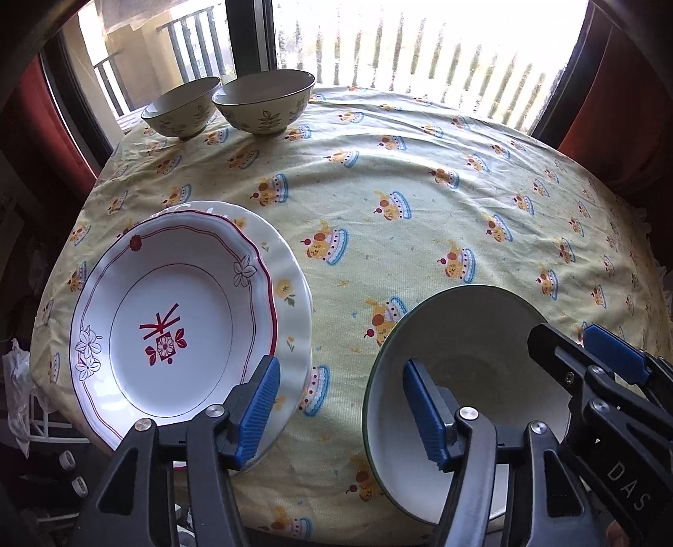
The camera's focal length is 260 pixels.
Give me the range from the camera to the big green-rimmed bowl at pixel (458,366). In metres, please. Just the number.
0.138
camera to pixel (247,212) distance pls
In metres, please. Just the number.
0.173
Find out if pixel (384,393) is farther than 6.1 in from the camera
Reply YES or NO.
NO
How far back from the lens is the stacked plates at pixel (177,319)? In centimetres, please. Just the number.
15.7
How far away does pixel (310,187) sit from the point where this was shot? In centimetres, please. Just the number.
23.6
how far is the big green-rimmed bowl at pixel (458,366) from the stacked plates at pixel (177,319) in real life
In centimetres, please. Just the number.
18.8
